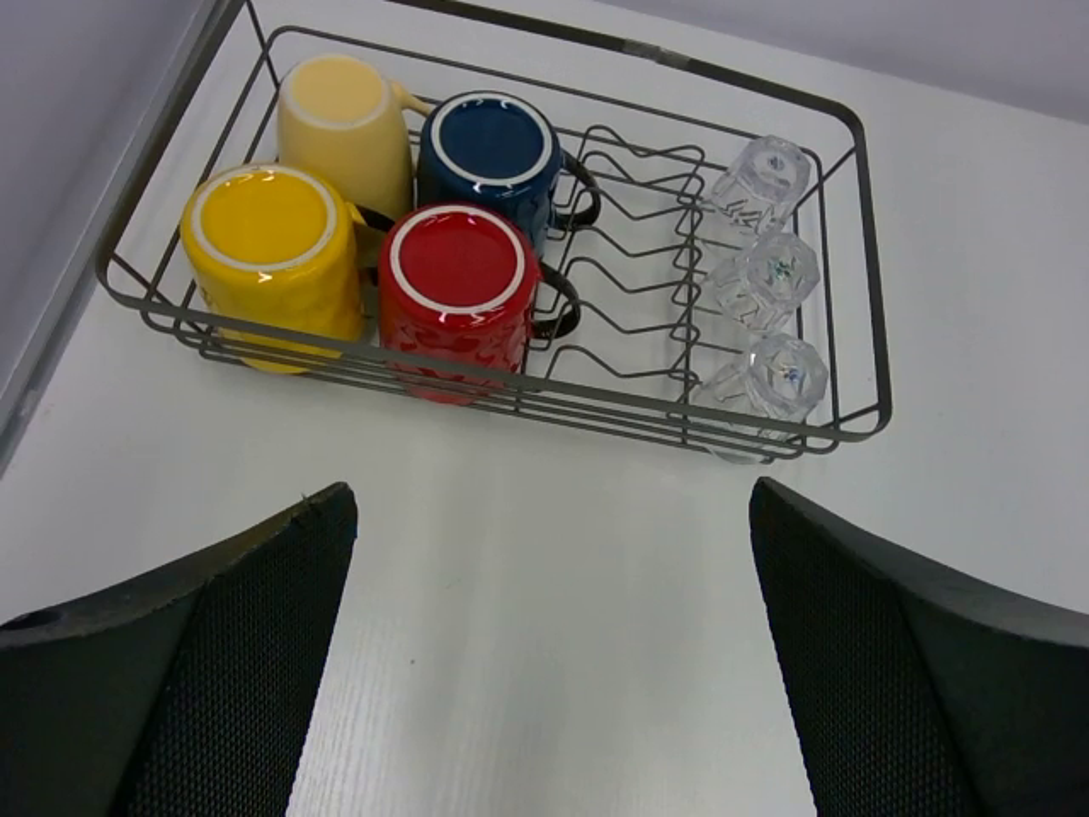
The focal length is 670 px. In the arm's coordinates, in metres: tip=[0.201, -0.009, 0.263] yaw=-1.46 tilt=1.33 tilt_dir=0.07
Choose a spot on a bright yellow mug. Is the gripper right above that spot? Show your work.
Bright yellow mug: pixel (266, 228)
Spot straight below the gripper: (470, 636)
Gap right in the picture ≈ -0.120 m
Gap up in the picture ≈ 0.179 m
Picture right, in the arm's axes = (cos(yaw), sin(yaw)) = (cos(-1.46), sin(-1.46)) = (0.111, -0.994)
Picture up, in the arm's axes = (-sin(yaw), cos(yaw)) = (0.994, 0.111)
Move = gap right * picture right + gap up * picture up = -0.120 * (0.111, -0.994) + 0.179 * (0.994, 0.111) = (0.165, 0.139) m
Target = tip + move = (0.201, -0.009) + (0.165, 0.139) = (0.366, 0.130) m
Length of the move = sqrt(0.165^2 + 0.139^2) = 0.216 m
Lined up (within 0.02 m)? 0.216 >= 0.02, so no
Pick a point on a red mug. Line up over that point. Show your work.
Red mug: pixel (460, 271)
Spot straight below the gripper: (470, 636)
Gap right in the picture ≈ -0.022 m
Gap up in the picture ≈ 0.164 m
Picture right, in the arm's axes = (cos(yaw), sin(yaw)) = (cos(-1.46), sin(-1.46)) = (0.111, -0.994)
Picture up, in the arm's axes = (-sin(yaw), cos(yaw)) = (0.994, 0.111)
Move = gap right * picture right + gap up * picture up = -0.022 * (0.111, -0.994) + 0.164 * (0.994, 0.111) = (0.161, 0.040) m
Target = tip + move = (0.201, -0.009) + (0.161, 0.040) = (0.362, 0.031) m
Length of the move = sqrt(0.161^2 + 0.040^2) = 0.166 m
Lined up to begin with (within 0.02 m)? 0.166 >= 0.02, so no
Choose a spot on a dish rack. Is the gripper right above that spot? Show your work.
Dish rack: pixel (621, 375)
Spot straight below the gripper: (470, 636)
Gap right in the picture ≈ 0.094 m
Gap up in the picture ≈ 0.172 m
Picture right, in the arm's axes = (cos(yaw), sin(yaw)) = (cos(-1.46), sin(-1.46)) = (0.111, -0.994)
Picture up, in the arm's axes = (-sin(yaw), cos(yaw)) = (0.994, 0.111)
Move = gap right * picture right + gap up * picture up = 0.094 * (0.111, -0.994) + 0.172 * (0.994, 0.111) = (0.181, -0.074) m
Target = tip + move = (0.201, -0.009) + (0.181, -0.074) = (0.382, -0.083) m
Length of the move = sqrt(0.181^2 + (-0.074)^2) = 0.196 m
Lined up (within 0.02 m)? 0.196 >= 0.02, so no
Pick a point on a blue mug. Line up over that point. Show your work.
Blue mug: pixel (494, 154)
Spot straight below the gripper: (470, 636)
Gap right in the picture ≈ -0.007 m (as if seen from straight overhead; perspective puts the point's pixel right of the landing spot)
Gap up in the picture ≈ 0.249 m
Picture right, in the arm's axes = (cos(yaw), sin(yaw)) = (cos(-1.46), sin(-1.46)) = (0.111, -0.994)
Picture up, in the arm's axes = (-sin(yaw), cos(yaw)) = (0.994, 0.111)
Move = gap right * picture right + gap up * picture up = -0.007 * (0.111, -0.994) + 0.249 * (0.994, 0.111) = (0.247, 0.035) m
Target = tip + move = (0.201, -0.009) + (0.247, 0.035) = (0.448, 0.026) m
Length of the move = sqrt(0.247^2 + 0.035^2) = 0.249 m
Lined up to begin with (within 0.02 m)? 0.249 >= 0.02, so no
